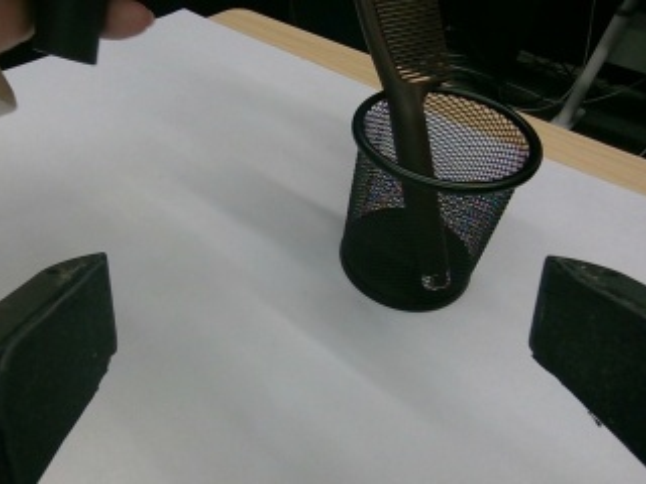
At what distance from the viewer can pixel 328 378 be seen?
0.757 feet

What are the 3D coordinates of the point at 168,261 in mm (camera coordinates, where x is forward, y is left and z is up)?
(273, 99, -12)

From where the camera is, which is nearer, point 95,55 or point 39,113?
point 95,55

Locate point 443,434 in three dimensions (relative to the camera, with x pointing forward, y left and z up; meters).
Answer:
(0.217, -0.057, -0.093)

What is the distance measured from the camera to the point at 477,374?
24.1 cm

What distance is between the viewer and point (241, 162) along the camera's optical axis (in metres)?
0.346

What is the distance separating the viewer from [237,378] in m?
0.225

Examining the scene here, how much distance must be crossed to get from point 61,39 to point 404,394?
0.223 metres

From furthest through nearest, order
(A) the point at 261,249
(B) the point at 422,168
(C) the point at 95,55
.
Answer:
(A) the point at 261,249 > (B) the point at 422,168 > (C) the point at 95,55

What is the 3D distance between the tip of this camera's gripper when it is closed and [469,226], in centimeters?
12.8

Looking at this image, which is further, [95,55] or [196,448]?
[196,448]

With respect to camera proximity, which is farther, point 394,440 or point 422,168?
point 422,168

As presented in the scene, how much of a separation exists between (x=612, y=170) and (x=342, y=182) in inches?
10.01

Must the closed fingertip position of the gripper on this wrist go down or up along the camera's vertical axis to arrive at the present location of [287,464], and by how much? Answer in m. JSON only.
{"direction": "down", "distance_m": 0.096}

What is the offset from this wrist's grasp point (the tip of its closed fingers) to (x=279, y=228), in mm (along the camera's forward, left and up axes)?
(188, 28, 15)

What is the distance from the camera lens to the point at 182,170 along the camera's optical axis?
334 mm

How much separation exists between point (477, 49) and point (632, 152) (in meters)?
0.620

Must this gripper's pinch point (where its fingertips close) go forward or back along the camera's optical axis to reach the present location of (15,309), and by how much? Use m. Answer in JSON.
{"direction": "back", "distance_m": 0.054}

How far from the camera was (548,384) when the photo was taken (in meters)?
0.241

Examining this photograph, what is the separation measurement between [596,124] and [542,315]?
6.235 ft

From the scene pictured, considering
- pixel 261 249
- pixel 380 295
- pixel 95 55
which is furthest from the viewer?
pixel 261 249

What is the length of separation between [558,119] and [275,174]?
155.8 centimetres

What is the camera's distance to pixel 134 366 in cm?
22.4

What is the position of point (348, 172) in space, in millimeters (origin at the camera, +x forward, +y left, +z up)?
(348, -19, 55)

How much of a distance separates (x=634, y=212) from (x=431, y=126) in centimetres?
18.9

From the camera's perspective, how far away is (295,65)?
18.15 inches

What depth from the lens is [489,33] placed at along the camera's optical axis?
61.23 inches
